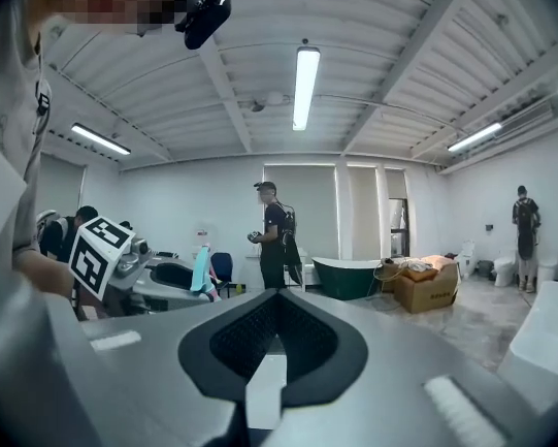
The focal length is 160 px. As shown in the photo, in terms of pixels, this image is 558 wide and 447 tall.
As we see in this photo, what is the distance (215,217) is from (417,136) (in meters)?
4.385

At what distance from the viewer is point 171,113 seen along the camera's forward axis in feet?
5.641

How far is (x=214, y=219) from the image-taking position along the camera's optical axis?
9.928 feet

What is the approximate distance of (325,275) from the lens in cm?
240.7

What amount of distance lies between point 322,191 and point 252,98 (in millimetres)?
2201

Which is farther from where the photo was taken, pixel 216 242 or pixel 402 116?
pixel 216 242

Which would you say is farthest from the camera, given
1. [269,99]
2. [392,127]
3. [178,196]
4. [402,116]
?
[178,196]

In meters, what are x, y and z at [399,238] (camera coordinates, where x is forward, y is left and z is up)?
(3.226, -2.930, -0.412)

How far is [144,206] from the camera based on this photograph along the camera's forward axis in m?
3.061

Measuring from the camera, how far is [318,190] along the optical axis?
10.236 feet

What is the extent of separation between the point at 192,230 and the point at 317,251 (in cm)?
258.7

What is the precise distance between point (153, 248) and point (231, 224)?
2006mm

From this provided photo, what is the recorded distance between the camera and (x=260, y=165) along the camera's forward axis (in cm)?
308.7

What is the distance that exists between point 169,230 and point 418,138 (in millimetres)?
5561

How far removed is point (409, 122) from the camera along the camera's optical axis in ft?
6.002

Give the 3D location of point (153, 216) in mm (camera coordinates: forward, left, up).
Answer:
(3046, 2896, 131)

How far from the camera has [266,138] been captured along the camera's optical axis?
107.35 inches

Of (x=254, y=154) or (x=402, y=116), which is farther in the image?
(x=254, y=154)

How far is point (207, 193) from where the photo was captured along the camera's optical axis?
10.034 ft

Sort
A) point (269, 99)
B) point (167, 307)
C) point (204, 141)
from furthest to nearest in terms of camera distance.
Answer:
point (204, 141) > point (269, 99) > point (167, 307)

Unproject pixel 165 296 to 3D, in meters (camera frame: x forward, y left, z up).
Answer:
(0.158, 0.137, -0.090)

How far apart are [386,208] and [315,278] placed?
2161mm

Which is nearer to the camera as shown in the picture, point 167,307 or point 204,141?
point 167,307
